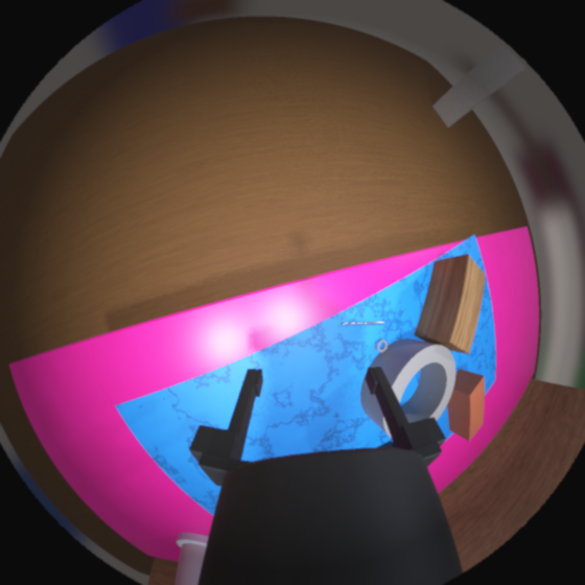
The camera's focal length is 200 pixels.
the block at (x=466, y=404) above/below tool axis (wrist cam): down by 13.1 cm
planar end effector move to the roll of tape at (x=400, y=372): right by 8.4 cm; down by 3.8 cm
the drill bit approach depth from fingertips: 9.3 cm
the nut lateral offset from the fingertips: right by 8.4 cm
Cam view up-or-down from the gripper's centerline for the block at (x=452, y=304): up
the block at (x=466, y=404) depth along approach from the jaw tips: 4.3 cm
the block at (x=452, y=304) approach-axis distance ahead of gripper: 7.5 cm
